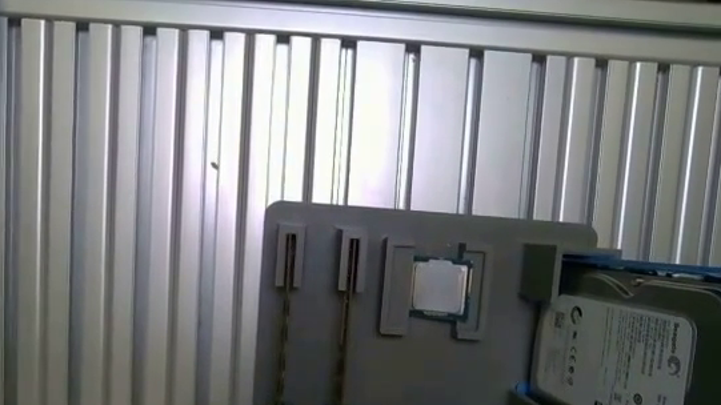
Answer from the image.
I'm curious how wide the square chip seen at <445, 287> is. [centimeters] approx. 3.4 cm
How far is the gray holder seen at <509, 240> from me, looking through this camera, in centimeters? approx. 32.3 cm
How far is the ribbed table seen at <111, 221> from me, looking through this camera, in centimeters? approx. 32.2 cm
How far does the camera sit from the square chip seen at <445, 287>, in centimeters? approx. 31.6 cm
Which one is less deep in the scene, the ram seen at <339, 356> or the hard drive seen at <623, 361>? the hard drive
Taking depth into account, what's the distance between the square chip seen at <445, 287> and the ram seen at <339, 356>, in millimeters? approx. 77 mm
